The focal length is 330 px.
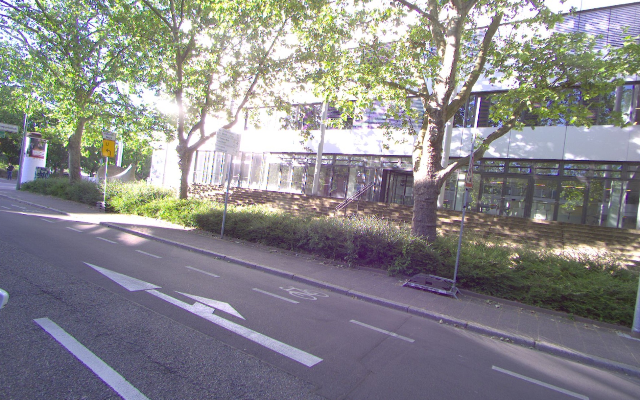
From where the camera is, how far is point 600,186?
22.9 m

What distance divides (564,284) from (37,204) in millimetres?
20514

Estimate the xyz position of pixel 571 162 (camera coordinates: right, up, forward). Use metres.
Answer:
(12.97, 1.85, 17.18)

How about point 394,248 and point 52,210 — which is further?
point 52,210

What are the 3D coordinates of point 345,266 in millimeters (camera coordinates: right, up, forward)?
(685, -1724, 8864)

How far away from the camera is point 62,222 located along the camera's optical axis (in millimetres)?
11340

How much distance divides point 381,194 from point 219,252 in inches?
609

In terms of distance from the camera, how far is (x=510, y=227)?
13775 millimetres

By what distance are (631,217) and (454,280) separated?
16.3m

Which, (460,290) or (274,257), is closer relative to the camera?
(460,290)

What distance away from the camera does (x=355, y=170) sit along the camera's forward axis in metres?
24.6

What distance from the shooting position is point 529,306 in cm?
669

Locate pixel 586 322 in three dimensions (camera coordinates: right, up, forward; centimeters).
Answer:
(502, -222, 618)

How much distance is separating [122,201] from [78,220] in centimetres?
230

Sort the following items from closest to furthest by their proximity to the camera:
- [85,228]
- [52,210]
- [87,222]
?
[85,228], [87,222], [52,210]

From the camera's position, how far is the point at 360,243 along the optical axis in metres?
8.79

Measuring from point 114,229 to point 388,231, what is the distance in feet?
30.6

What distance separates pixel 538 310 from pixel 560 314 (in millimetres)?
355

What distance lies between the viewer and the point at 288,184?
2982 centimetres

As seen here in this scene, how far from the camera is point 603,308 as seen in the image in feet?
20.3

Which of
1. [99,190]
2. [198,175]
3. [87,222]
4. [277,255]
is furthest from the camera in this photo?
[198,175]

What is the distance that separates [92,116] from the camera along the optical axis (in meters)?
23.5

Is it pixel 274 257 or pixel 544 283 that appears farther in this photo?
pixel 274 257
